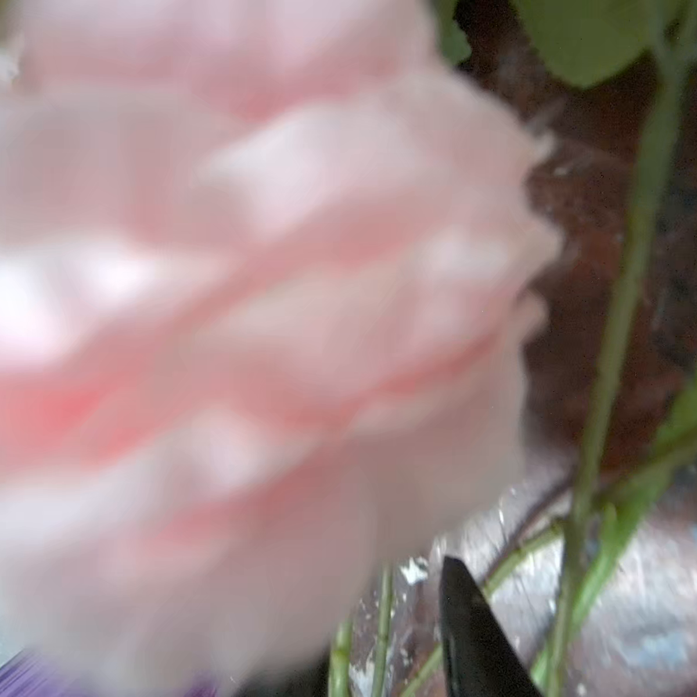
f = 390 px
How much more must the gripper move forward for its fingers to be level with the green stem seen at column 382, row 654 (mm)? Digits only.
35
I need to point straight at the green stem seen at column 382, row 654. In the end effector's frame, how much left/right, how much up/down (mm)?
right: 2 and down: 100
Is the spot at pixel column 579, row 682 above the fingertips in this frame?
no
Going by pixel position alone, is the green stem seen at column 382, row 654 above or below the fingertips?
below
